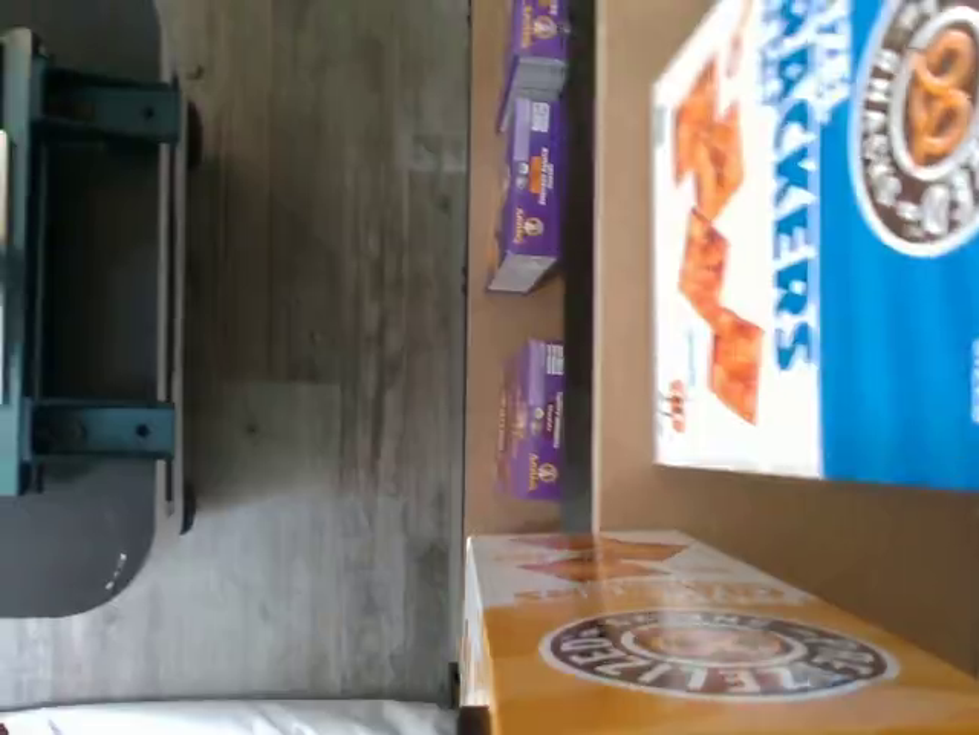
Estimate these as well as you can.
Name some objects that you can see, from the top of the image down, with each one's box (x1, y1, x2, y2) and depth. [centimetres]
1. purple box: [497, 0, 569, 132]; 80.9 cm
2. purple box: [488, 98, 564, 294]; 79.6 cm
3. purple box: [497, 340, 564, 501]; 78.4 cm

